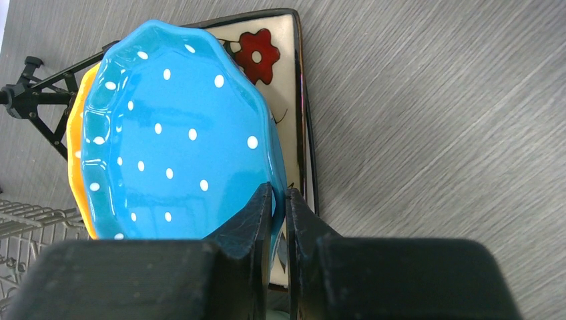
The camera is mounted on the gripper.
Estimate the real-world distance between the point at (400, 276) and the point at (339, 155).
approx. 19.7 cm

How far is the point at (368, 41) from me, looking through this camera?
approx. 20.4 cm

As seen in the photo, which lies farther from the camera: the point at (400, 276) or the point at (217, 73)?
the point at (217, 73)

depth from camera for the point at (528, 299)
approx. 18.3 cm

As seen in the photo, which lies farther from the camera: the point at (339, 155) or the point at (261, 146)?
the point at (339, 155)

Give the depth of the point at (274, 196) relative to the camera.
approx. 14.0 cm

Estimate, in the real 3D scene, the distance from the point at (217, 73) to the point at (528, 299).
approx. 24.1 cm

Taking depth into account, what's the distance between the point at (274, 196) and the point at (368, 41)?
approx. 13.7 cm

